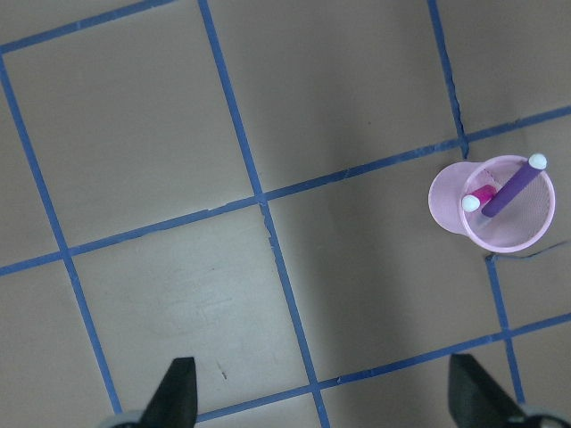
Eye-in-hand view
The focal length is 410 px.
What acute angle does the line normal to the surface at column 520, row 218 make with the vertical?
87 degrees
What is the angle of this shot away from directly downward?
6 degrees
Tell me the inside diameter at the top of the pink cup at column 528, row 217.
0.083 m
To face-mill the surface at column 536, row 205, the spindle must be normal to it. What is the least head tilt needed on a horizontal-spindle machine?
5 degrees
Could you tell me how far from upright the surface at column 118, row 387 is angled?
90 degrees
